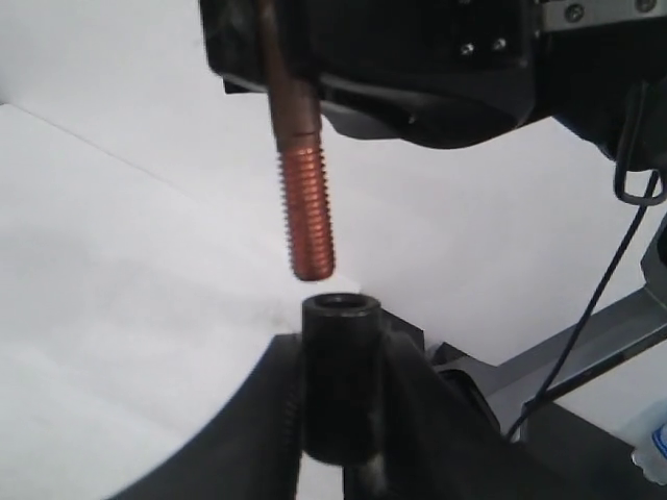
Query: Between the point at (562, 419) and the short black sleeve at (339, 355), how far is it? I need it in m. Leave out the unit.
Result: 0.880
Query: If I'm looking through this camera, how far away is the point at (562, 419)? I need it in m. Leave out the unit.
Result: 0.849
Query: Depth-wise, which is further back, the short black sleeve at (339, 355) or the point at (172, 204)?
Result: point at (172, 204)
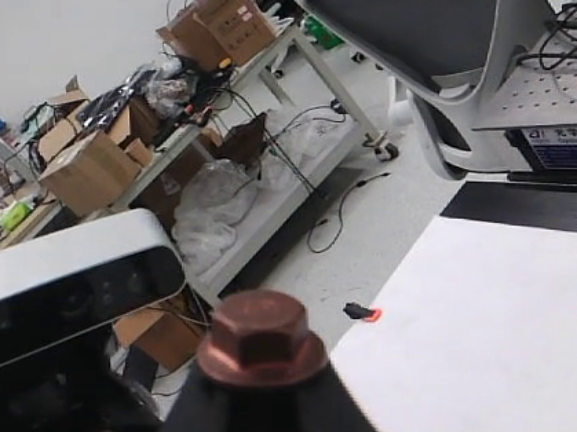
Query: Between the point at (176, 369) and the point at (276, 112), how far is it? I need it in m. Leave out the unit.
Result: 1.186
Query: If I'm looking through this camera, how far away is the point at (176, 369)? I need it in m. Leave out the unit.
Result: 2.544
Query: Depth-wise, which is further back, the point at (276, 112) or the point at (512, 35)?
Result: point at (276, 112)
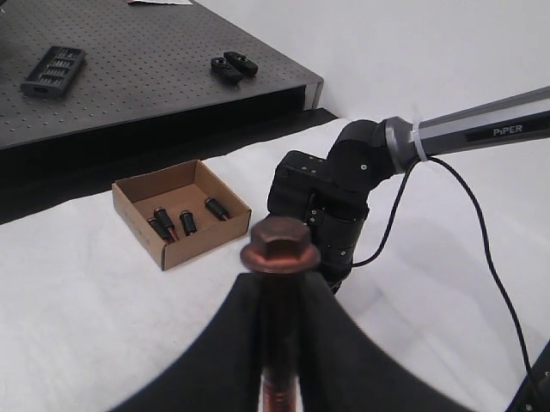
Query: Between the point at (365, 316) and the bolt at (284, 245), how far is it? I need it in m. Leave out the unit.
Result: 0.529
Query: If I'm looking through this camera, how far away is the bolt at (284, 245)? I need it in m. Leave out the unit.
Result: 0.102
Query: Depth-wise, which is further back, the point at (477, 34) or the point at (365, 316)?
Result: point at (477, 34)
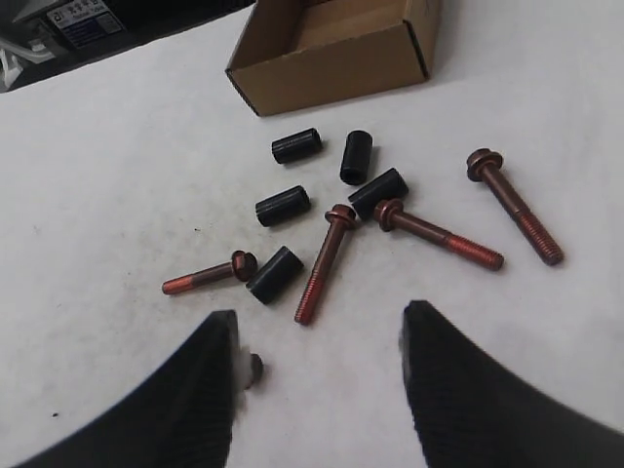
Query: Between the box at (331, 68) and the bench at (97, 195), how far is it? I need it in m. Leave out the unit.
Result: 0.249
Query: If I'm looking through this camera, how far away is the bench at (97, 195)? I need it in m. Leave out the unit.
Result: 0.443
Query: Depth-wise, which is further back, the point at (436, 449) or the box at (331, 68)?
Result: box at (331, 68)
